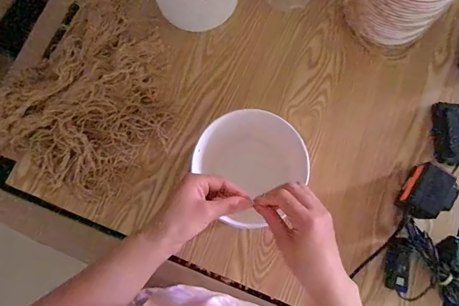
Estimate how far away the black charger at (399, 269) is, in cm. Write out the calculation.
Edges: (402, 237), (396, 292)
Physical span ≈ 8.6 cm
Span in the image = √((402 − 396)² + (292 − 237)²) = 55 px
Focal length ≈ 360 px
Depth = focal length × physical span ÷ span in the image = 360 × 8.6 ÷ 55 = 56.3 cm
